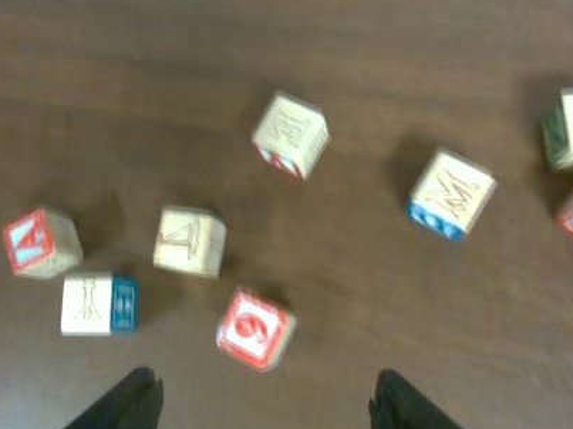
How far ahead along the tool axis is the blue-marked cube at 98,294 from the TCP?
[A] 22.3 centimeters [B] 14.2 centimeters
Answer: B
Should the end effector go left or right so it's aligned with the blue-marked cube at 98,294?
[A] right [B] left
Answer: B
